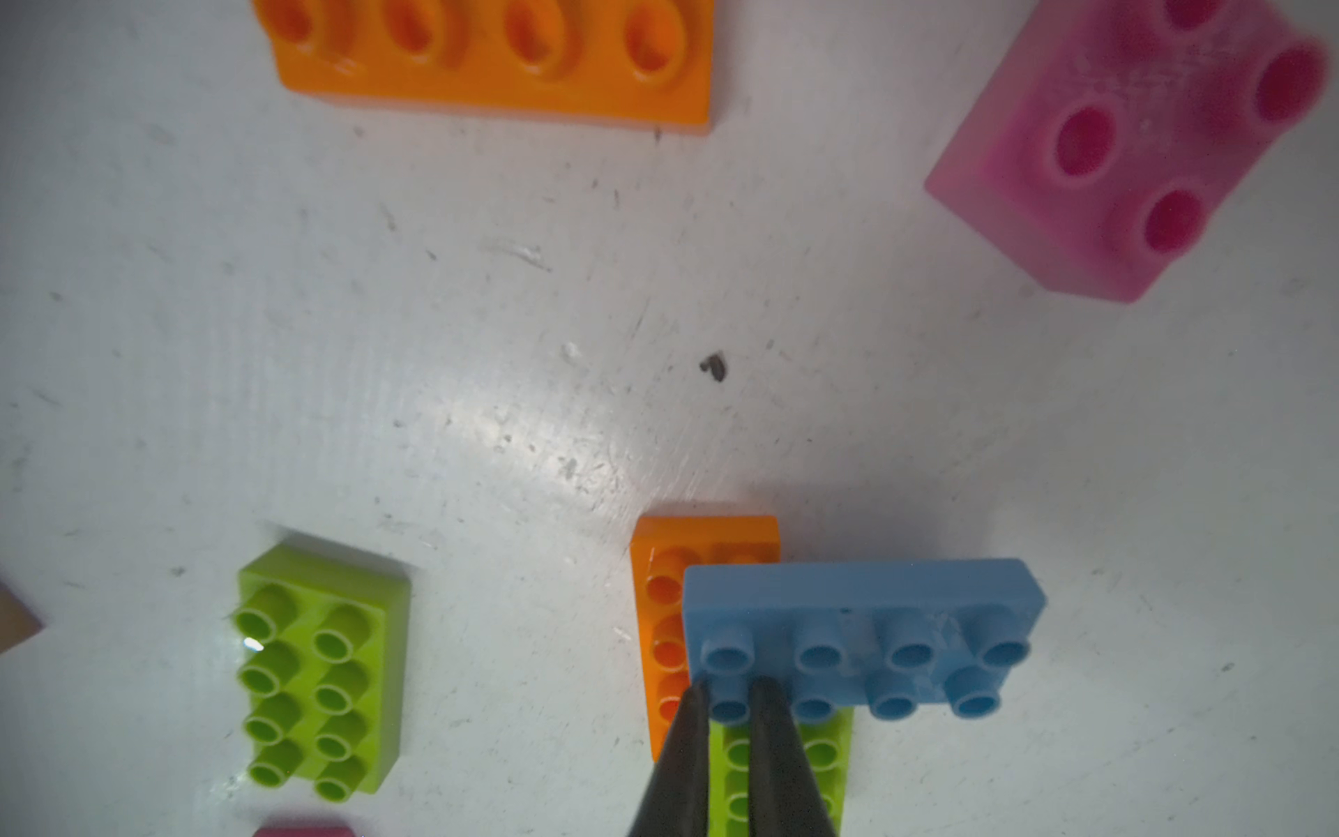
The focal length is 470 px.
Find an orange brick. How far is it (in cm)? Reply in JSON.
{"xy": [588, 59], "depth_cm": 6.9}
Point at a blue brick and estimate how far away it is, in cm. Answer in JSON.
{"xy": [890, 637], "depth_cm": 9.0}
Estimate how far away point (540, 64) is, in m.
0.066
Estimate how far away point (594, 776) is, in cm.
13.9
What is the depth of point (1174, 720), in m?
0.125
